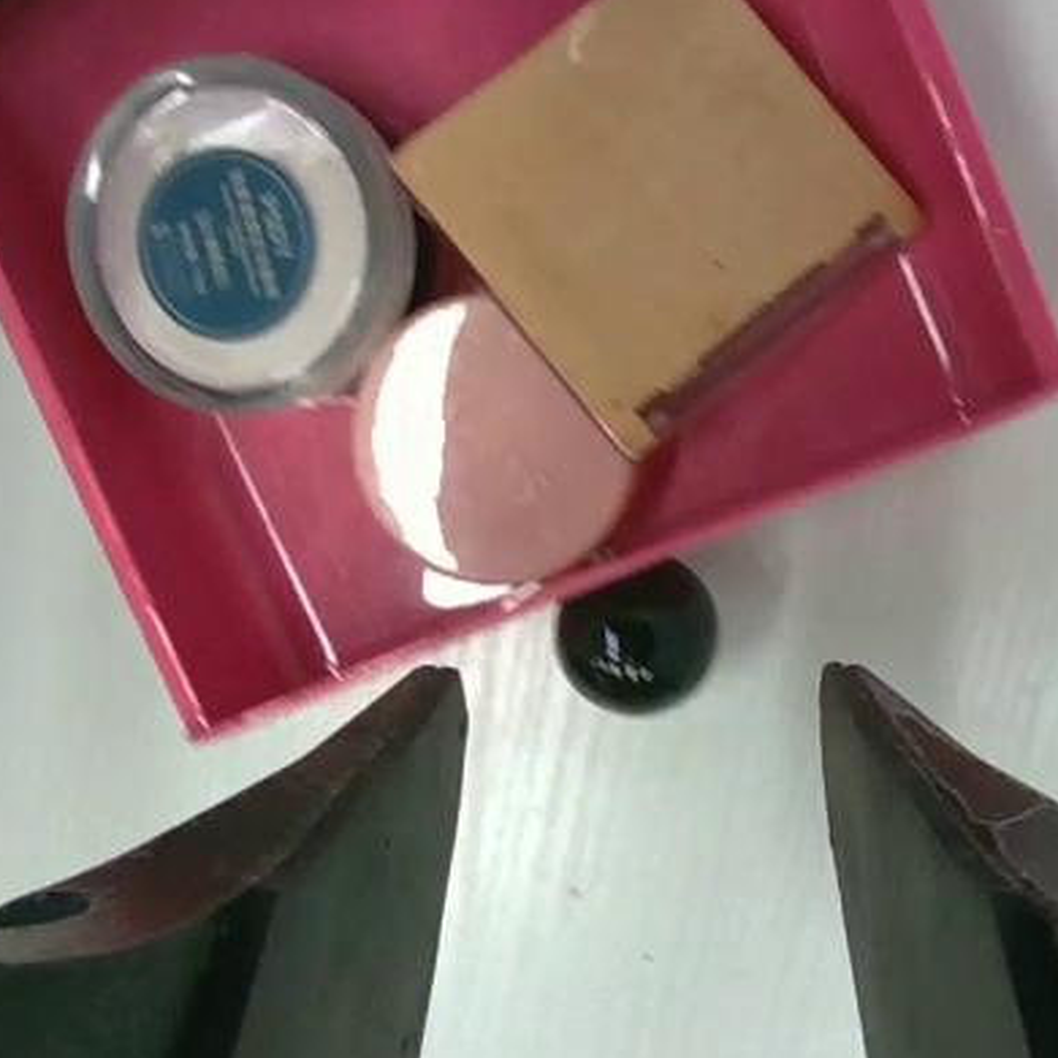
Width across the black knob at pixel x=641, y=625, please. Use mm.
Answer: To grasp the black knob at pixel x=641, y=625, the gripper must open about 29 millimeters.
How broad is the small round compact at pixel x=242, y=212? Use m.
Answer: The small round compact at pixel x=242, y=212 is approximately 0.066 meters in width.
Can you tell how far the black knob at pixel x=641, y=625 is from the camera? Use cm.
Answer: Seen from the camera, the black knob at pixel x=641, y=625 lies at a depth of 20.5 centimeters.
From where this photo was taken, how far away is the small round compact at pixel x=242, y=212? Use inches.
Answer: The camera is separated from the small round compact at pixel x=242, y=212 by 8.3 inches.
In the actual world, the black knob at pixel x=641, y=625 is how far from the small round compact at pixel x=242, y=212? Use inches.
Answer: The distance of the black knob at pixel x=641, y=625 from the small round compact at pixel x=242, y=212 is about 4.1 inches.
